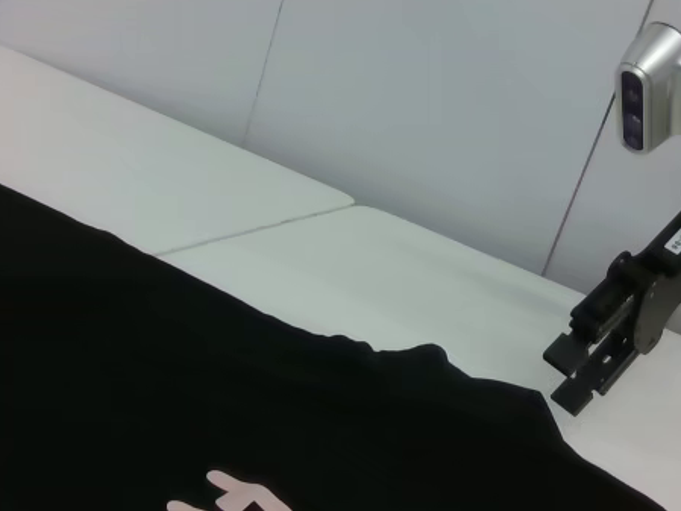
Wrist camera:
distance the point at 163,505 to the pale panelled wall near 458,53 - 25 in
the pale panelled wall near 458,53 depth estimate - 35 in
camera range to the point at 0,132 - 31 in
